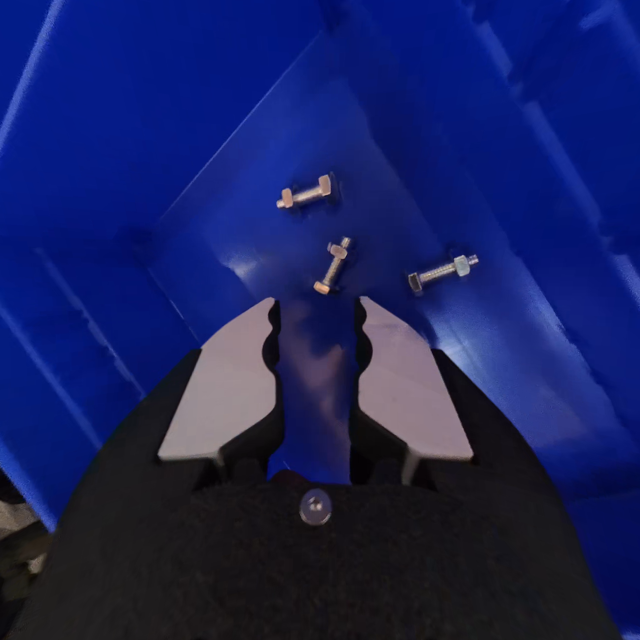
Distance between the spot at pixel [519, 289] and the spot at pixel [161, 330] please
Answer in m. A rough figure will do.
Best guess: 0.19 metres.
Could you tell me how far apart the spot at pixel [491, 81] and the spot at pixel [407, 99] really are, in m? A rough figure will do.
About 0.05 metres apart.
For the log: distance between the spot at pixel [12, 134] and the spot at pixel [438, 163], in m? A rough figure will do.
About 0.16 metres apart.
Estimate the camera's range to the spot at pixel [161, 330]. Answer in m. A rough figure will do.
That's 0.17 metres.
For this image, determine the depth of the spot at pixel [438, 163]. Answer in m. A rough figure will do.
0.12 metres or so.
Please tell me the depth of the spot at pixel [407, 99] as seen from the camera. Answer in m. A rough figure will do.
Around 0.12 metres.
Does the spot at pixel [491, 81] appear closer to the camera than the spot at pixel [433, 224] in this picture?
yes
